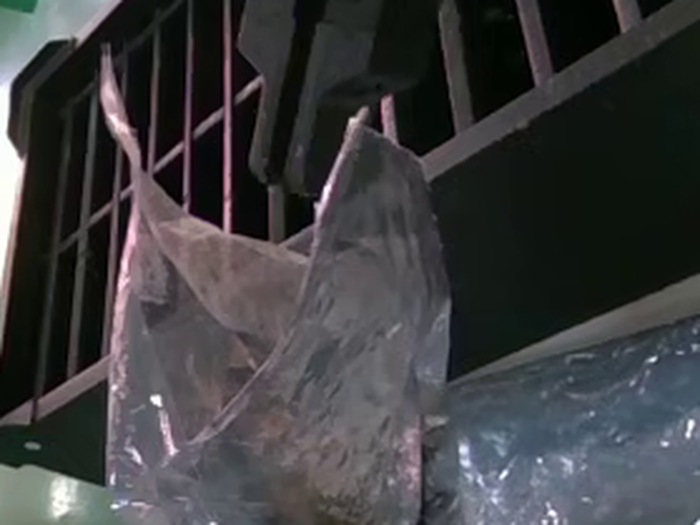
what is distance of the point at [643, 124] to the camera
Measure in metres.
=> 0.392
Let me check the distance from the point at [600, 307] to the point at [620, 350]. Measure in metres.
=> 0.022
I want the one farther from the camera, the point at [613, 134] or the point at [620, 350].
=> point at [620, 350]
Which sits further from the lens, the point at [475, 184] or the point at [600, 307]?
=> point at [600, 307]
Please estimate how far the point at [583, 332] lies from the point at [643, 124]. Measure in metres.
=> 0.144
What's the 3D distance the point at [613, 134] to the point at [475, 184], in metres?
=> 0.053
